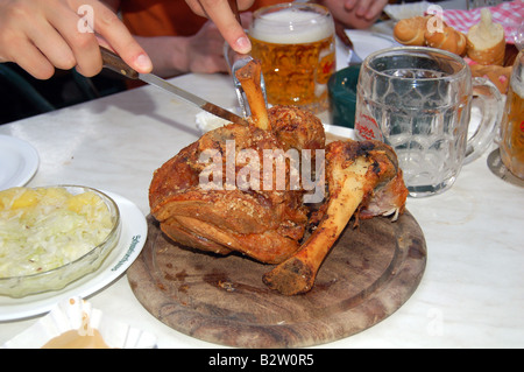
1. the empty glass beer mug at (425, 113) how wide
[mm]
157 mm
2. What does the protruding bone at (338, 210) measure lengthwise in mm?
170 mm
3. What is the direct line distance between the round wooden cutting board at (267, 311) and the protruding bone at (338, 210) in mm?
121 mm
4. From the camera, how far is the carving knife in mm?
857 mm
